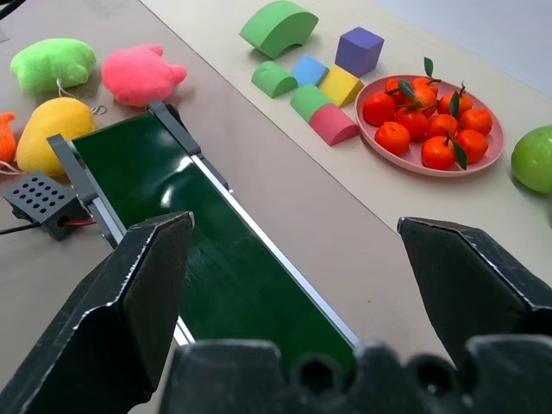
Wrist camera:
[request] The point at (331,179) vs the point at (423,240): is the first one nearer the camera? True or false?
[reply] false
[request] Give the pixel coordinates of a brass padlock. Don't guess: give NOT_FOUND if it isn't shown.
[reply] NOT_FOUND
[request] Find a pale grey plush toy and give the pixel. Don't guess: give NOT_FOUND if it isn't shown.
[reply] NOT_FOUND
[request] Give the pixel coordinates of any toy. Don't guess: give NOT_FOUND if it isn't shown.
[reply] (55,63)
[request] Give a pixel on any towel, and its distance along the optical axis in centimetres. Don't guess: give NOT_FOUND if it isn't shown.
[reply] NOT_FOUND
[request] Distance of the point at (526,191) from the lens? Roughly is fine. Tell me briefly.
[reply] Around 41 cm.
